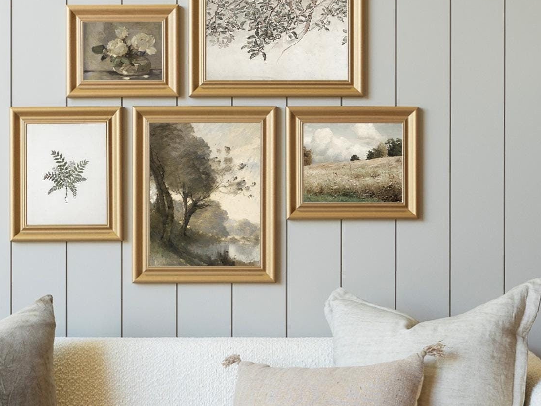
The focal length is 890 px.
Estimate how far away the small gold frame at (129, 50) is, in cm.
250.8
